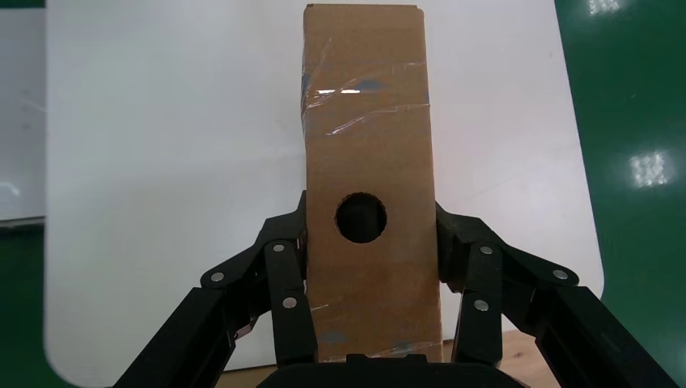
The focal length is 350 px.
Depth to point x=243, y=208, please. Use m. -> Somewhere near 0.360 metres.
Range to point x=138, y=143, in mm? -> Approximately 362 millimetres.
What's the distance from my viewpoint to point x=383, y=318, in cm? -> 13.3 centimetres from the camera.
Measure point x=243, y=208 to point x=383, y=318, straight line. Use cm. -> About 25.9 centimetres.
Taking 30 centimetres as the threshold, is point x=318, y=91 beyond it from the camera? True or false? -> False.
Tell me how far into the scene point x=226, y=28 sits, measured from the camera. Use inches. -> Somewhere near 15.1 inches.
